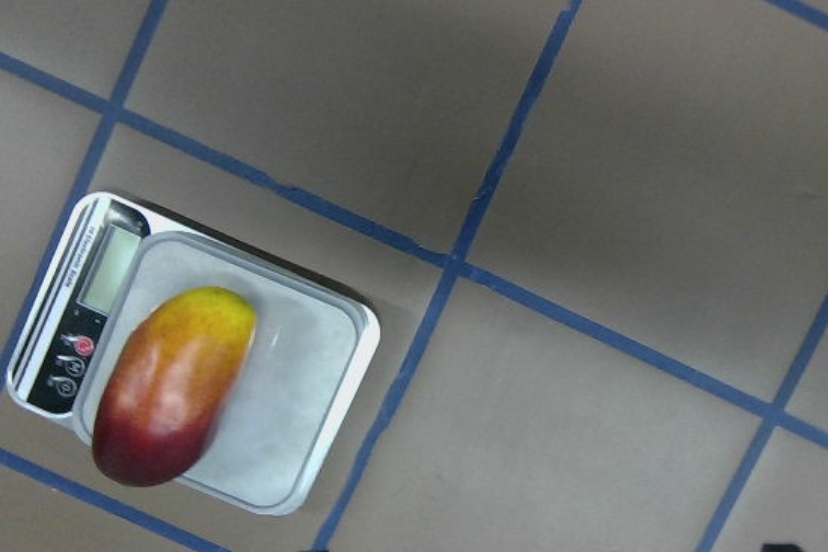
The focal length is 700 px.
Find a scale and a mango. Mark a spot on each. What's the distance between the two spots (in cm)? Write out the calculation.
Scale: pixel (128, 255), depth ≈ 43.5 cm
Mango: pixel (178, 365), depth ≈ 39.5 cm
Difference in the image plane ≈ 8.2 cm
Depth difference = 43.5 − 39.5 = 4.0 cm
Straight-line distance = √(difference in the image plane² + depth difference²) = √(8.2² + 4.0²) = 9.1 cm
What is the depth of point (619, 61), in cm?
45.6
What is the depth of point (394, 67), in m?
0.452
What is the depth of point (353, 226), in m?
0.458
